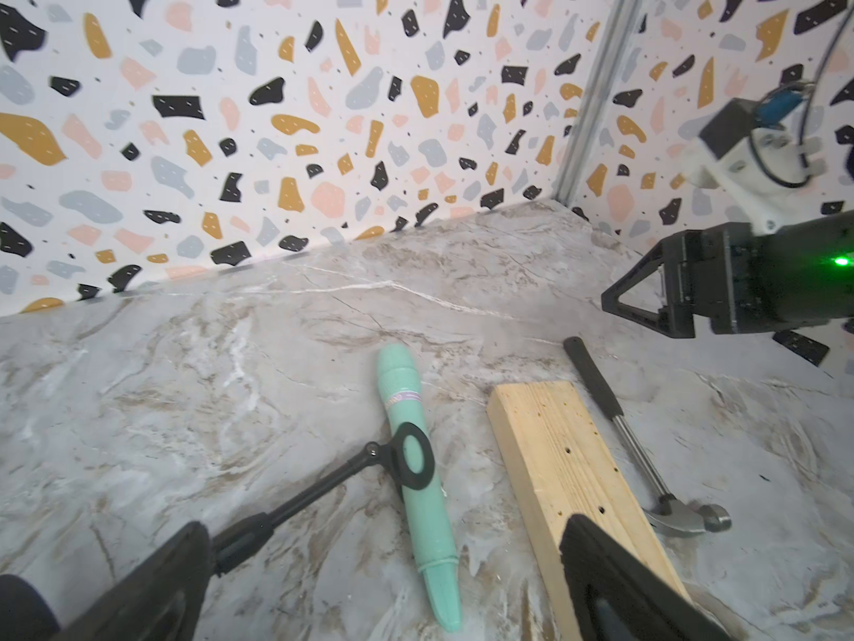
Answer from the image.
State the lateral offset of the block at (566, 466) with respect to the gripper tips. Answer: right: 150 millimetres
If the gripper moves 300 millimetres in the direction it points, is it still short of the block at (566, 466), or not? Answer yes or no. Answer: no
